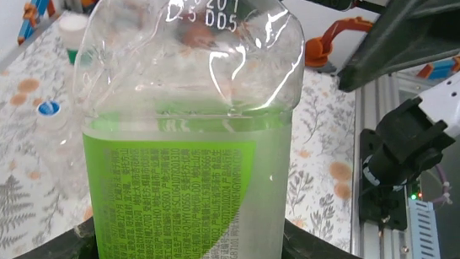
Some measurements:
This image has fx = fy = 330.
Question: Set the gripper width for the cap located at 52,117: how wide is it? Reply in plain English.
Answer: Side to side, the width of the cap located at 52,117 is about 3.6 cm.

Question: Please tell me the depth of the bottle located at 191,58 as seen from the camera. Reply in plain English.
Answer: In this image, the depth of the bottle located at 191,58 is roughly 6.8 cm.

